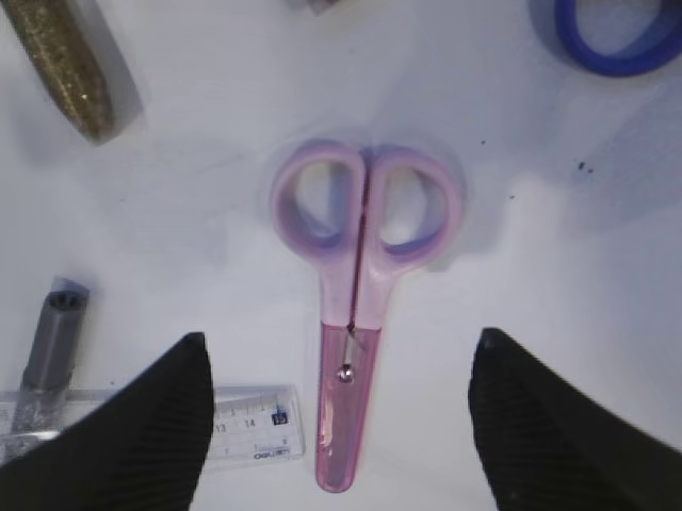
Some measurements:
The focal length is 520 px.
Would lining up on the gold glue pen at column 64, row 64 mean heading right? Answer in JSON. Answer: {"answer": false}
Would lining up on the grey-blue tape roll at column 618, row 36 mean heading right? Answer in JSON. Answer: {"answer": true}
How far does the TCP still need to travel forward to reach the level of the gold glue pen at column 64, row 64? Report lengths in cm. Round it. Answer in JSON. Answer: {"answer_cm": 4}
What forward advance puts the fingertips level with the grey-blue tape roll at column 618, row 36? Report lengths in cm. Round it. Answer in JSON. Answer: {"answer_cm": 3}
